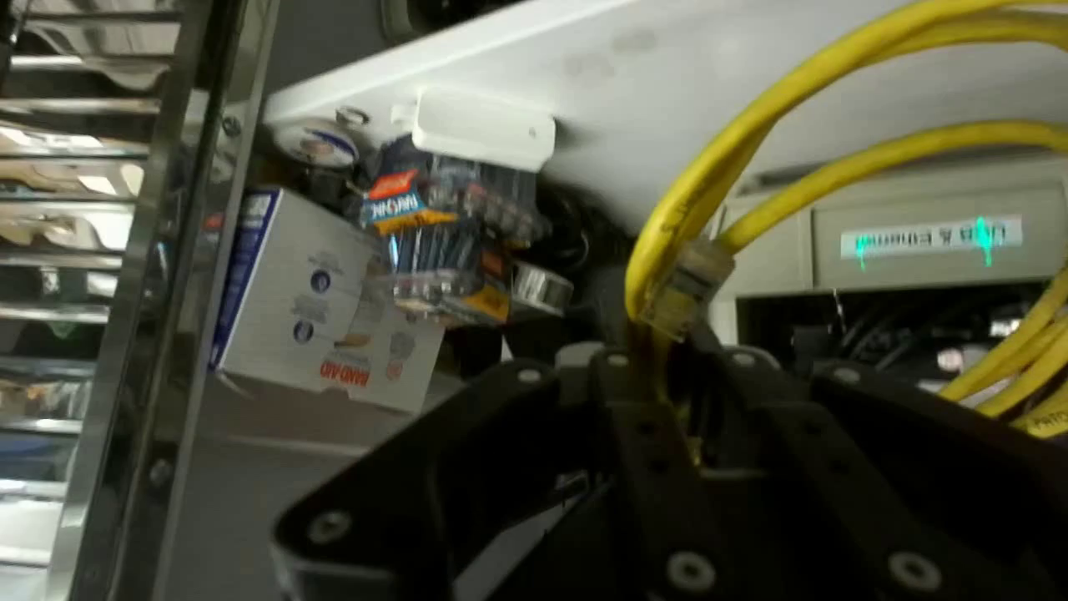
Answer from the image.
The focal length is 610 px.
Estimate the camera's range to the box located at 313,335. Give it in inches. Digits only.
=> 13.9
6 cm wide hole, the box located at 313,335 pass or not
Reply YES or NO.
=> NO
